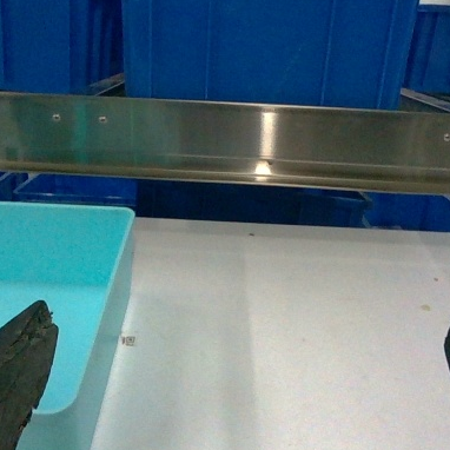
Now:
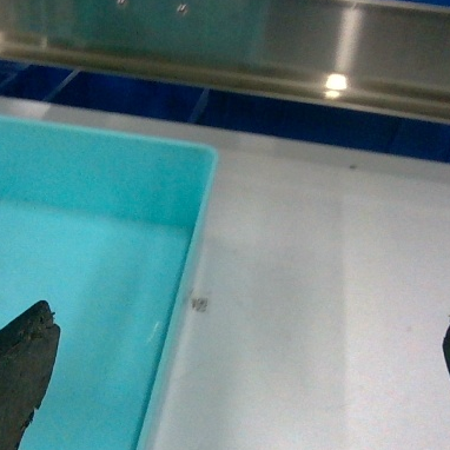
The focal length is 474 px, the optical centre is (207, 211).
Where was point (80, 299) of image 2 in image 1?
hidden
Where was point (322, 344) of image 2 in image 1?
[233, 359]
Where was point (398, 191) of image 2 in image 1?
[289, 248]
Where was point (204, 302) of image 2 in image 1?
[132, 338]
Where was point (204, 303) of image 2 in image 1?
[132, 339]
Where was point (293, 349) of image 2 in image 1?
[209, 364]
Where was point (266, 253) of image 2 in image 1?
[183, 299]
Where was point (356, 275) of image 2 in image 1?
[258, 308]
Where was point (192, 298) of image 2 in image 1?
[122, 336]
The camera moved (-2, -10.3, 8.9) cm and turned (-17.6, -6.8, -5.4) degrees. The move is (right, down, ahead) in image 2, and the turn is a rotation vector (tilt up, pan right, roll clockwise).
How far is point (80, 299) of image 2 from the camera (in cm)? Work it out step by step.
Same point in image 1: hidden, so can't triangulate
Depth ≈ 39.2 cm
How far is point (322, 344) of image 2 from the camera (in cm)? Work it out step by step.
Same point in image 1: (233, 359)
Lens distortion: small
Without the rotation = (233, 359) rotated by (17.6, 6.8, 5.4) degrees = (281, 214)
Shift in y = 214 − 344 = -130 px
Pixels from centre = 214 − 211 = 3 px
Depth = (focal length × move down − pixels from centre × move ahead) ÷ shift = (474 × (-10.3) − 3 × 8.9) ÷ (-130) = (-4882.2 − 26.7) ÷ (-130) = -4908.9 ÷ (-130) = 37.8 cm
